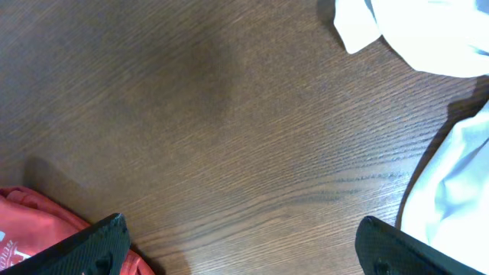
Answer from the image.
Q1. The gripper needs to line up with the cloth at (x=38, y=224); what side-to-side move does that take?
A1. left 0.216 meters

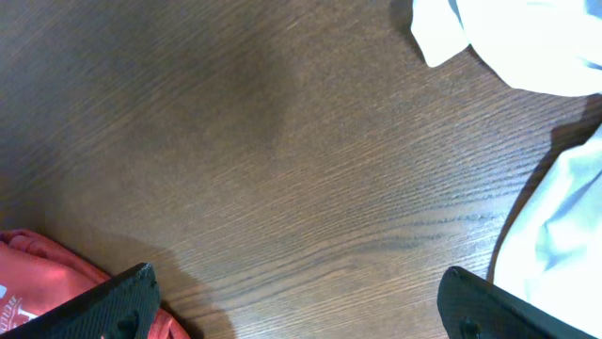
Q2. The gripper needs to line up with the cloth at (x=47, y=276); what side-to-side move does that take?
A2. left 0.214 meters

